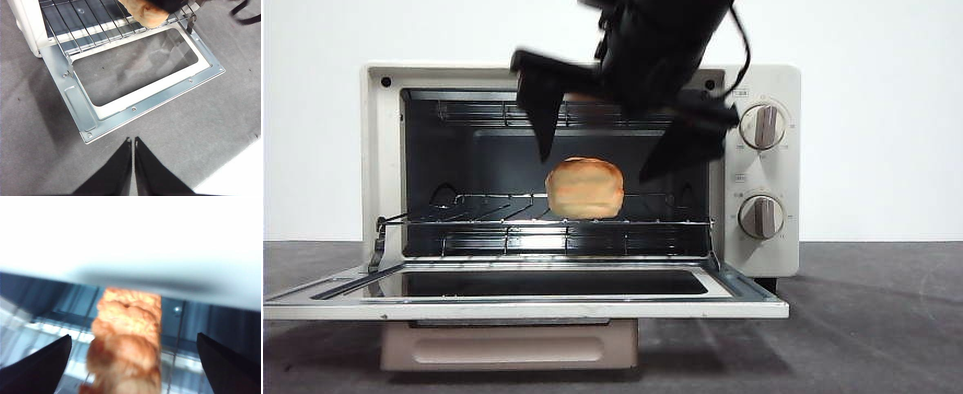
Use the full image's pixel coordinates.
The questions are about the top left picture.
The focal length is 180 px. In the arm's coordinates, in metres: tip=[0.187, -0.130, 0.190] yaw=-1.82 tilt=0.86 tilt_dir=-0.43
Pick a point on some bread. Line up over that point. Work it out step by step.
Bread: pixel (148, 14)
Where the gripper would land: (110, 168)
Gap right in the image: about 0.024 m
Gap up in the image: about 0.158 m
Image right, in the arm's axes = (cos(yaw), sin(yaw)) = (cos(-1.82), sin(-1.82)) = (-0.247, -0.969)
Image up, in the arm's axes = (-sin(yaw), cos(yaw)) = (0.969, -0.247)
Move = gap right * image right + gap up * image up = 0.024 * (-0.247, -0.969) + 0.158 * (0.969, -0.247) = (0.147, -0.062) m
Goal = tip + move = (0.187, -0.130) + (0.147, -0.062) = (0.334, -0.192) m
Distance to move = sqrt(0.147^2 + (-0.062)^2) = 0.160 m
Lined up before the move (within 0.02 m)? 0.160 >= 0.02, so no
